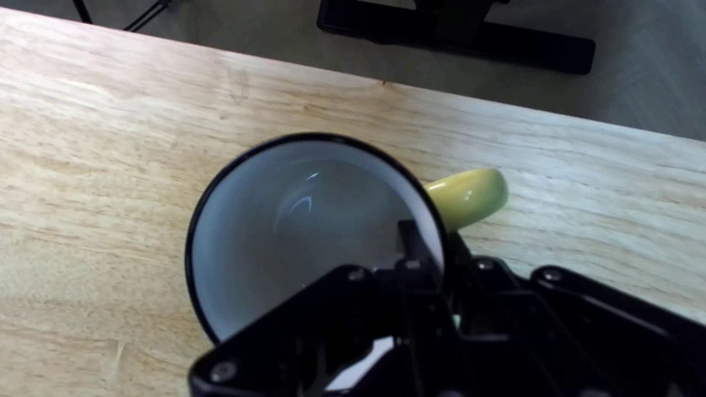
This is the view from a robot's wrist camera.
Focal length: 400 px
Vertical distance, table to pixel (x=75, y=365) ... 0 mm
